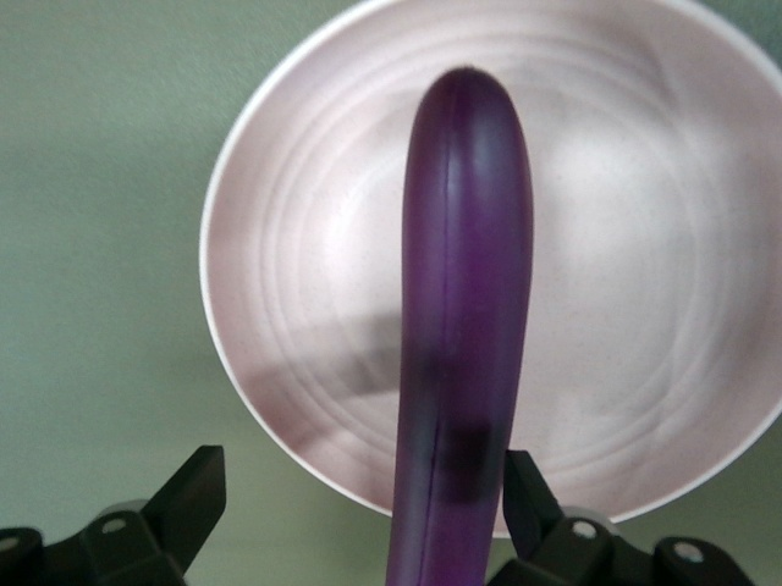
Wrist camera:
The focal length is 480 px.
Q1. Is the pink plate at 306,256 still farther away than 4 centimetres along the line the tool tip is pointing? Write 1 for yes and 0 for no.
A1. 0

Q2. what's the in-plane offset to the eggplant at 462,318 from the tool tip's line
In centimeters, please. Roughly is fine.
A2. Right 3 centimetres / up 6 centimetres

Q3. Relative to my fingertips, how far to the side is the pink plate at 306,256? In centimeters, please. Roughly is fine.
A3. Left 2 centimetres

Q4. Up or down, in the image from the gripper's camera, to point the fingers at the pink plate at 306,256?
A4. Up

